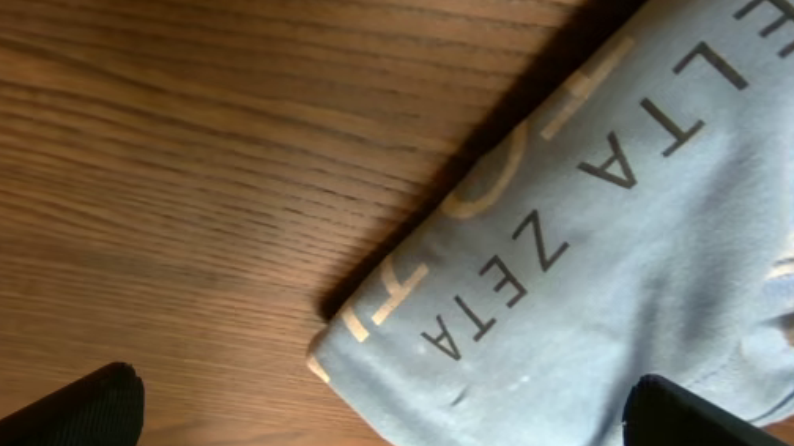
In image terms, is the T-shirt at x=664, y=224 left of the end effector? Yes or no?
no

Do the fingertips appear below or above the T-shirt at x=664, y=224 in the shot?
below

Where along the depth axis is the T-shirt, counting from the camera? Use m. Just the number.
0.135

